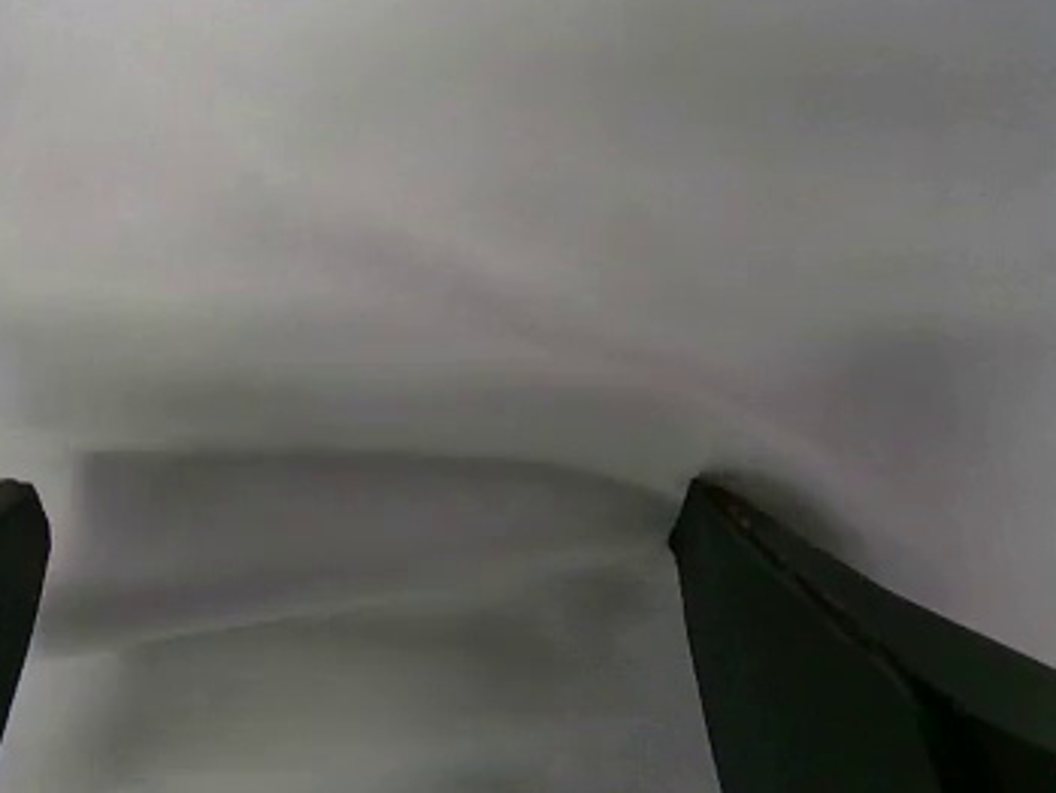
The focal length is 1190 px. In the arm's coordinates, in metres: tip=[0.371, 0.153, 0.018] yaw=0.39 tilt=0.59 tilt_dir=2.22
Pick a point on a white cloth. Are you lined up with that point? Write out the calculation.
White cloth: pixel (809, 71)
Spot straight below the gripper: (369, 495)
Error right in the image ≈ 0.050 m
Error up in the image ≈ 0.055 m
Image right, in the arm's axes = (cos(yaw), sin(yaw)) = (cos(0.39), sin(0.39)) = (0.925, 0.380)
Image up, in the arm's axes = (-sin(yaw), cos(yaw)) = (-0.380, 0.925)
Move = error right × image right + error up × image up = 0.050 × (0.925, 0.380) + 0.055 × (-0.380, 0.925) = (0.025, 0.070) m
New position = tip + move = (0.371, 0.153) + (0.025, 0.070) = (0.396, 0.223) m
Length of the move = √(0.025² + 0.070²) = 0.074 m
Lined up (within 0.02 m)? 0.074 ≥ 0.02, so no
